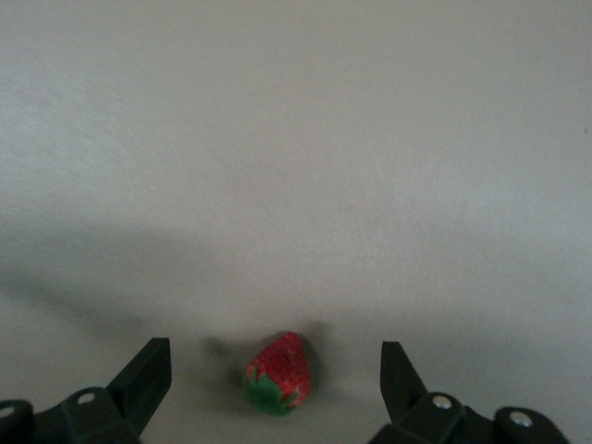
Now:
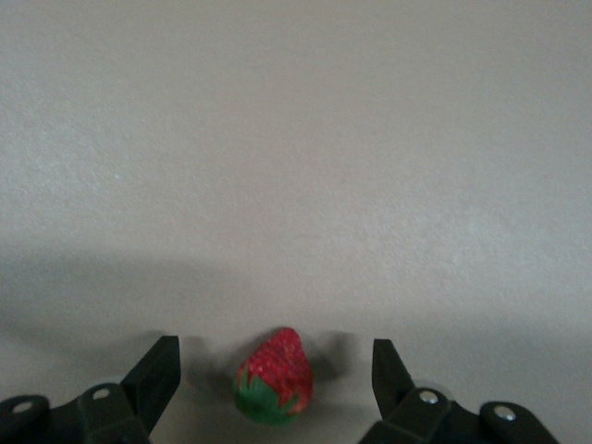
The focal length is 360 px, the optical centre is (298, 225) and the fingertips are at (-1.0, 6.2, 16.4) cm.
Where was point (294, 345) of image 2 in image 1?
[297, 348]
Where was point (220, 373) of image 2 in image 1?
[228, 364]
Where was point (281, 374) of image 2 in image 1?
[286, 373]
